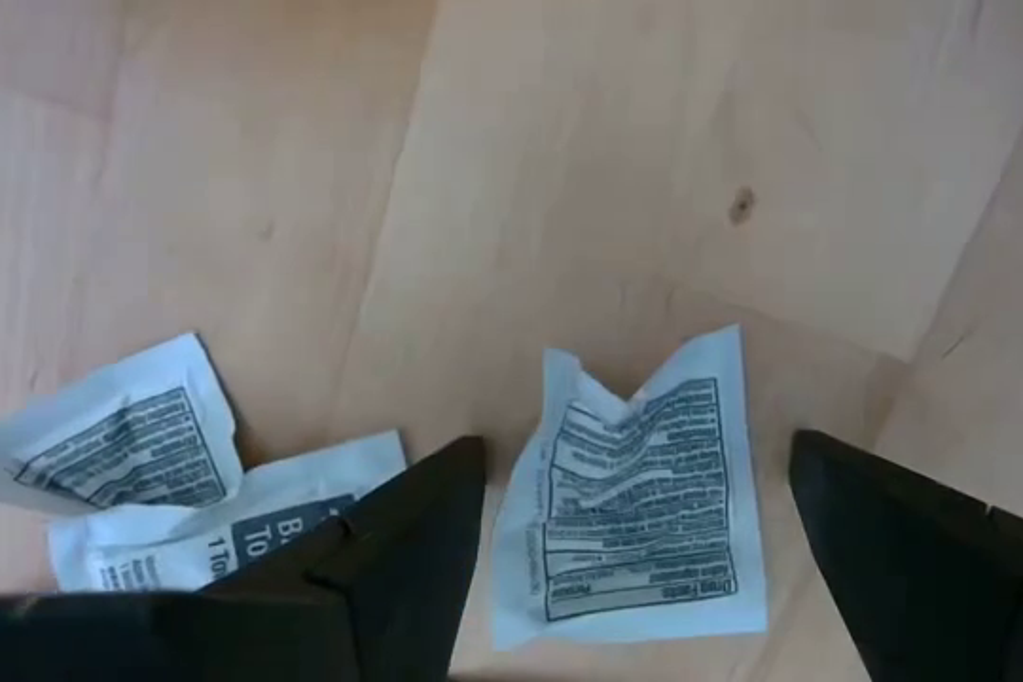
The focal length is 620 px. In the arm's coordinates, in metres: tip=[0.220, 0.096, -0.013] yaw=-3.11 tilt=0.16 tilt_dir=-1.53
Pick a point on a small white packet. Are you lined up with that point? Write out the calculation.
Small white packet: pixel (120, 442)
Where the gripper would land: (634, 454)
Offset right in the image ≈ -0.089 m
Offset up in the image ≈ 0.005 m
Image right, in the arm's axes = (cos(yaw), sin(yaw)) = (cos(-3.11), sin(-3.11)) = (-1.000, -0.032)
Image up, in the arm's axes = (-sin(yaw), cos(yaw)) = (0.032, -1.000)
Move = offset right * image right + offset up * image up = -0.089 * (-1.000, -0.032) + 0.005 * (0.032, -1.000) = (0.089, -0.002) m
Goal = tip + move = (0.220, 0.096) + (0.089, -0.002) = (0.309, 0.094) m
Length of the move = sqrt(0.089^2 + (-0.002)^2) = 0.089 m
Lined up (within 0.02 m)? 0.089 >= 0.02, so no
